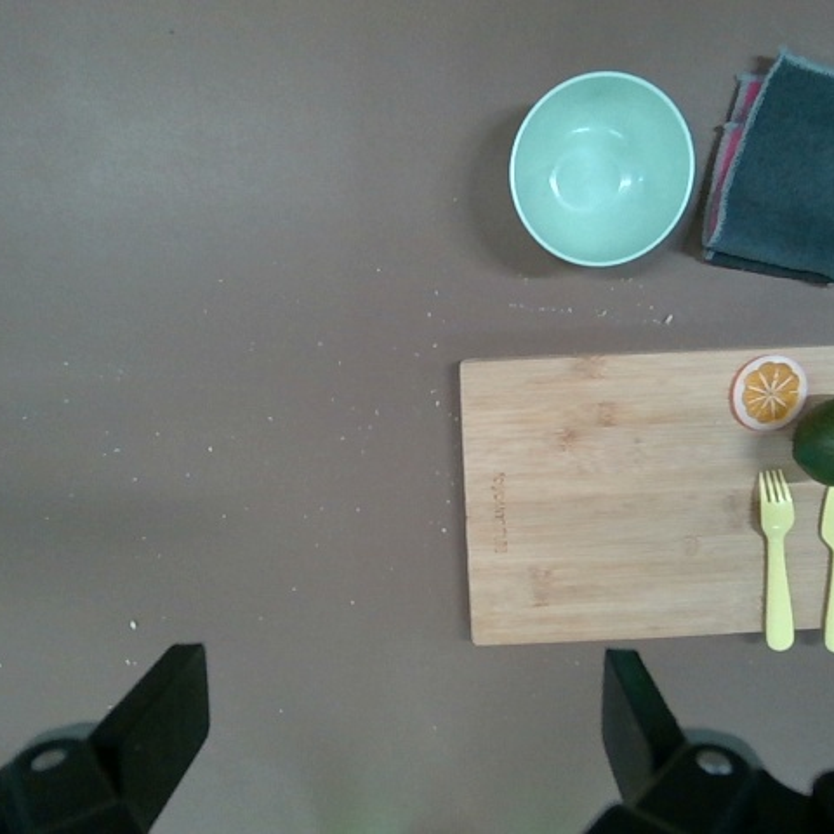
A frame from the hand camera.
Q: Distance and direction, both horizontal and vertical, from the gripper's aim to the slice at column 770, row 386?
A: Needs 9.8 in to the right and 1.8 in up to point at the slice at column 770, row 386.
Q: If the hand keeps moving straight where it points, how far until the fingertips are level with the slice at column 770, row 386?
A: Around 13.5 in to go.
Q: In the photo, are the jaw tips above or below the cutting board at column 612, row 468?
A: In the photo, the jaw tips are below the cutting board at column 612, row 468.
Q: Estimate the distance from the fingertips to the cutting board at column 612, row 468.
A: 15.0 in, roughly.
